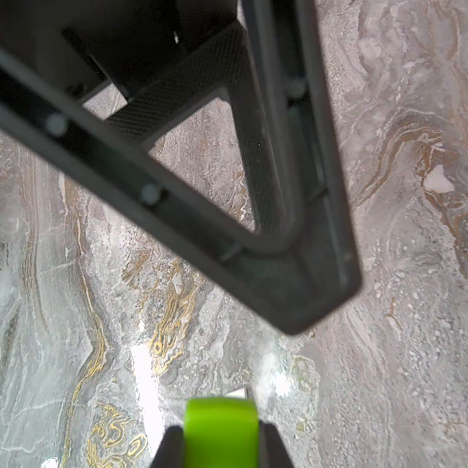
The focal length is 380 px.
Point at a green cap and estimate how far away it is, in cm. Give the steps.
Pixel: (221, 441)
Edges: (184, 439), (257, 441)
Size in the image = √((257 − 184)² + (441 − 439)²) = 73 px
Real size ≈ 1.7 cm
Distance from the camera = focal length × real size ÷ size in the image = 380 × 1.7 ÷ 73 = 8.8 cm
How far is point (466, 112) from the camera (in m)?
0.283
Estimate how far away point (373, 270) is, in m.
0.262
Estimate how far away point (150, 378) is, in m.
0.280
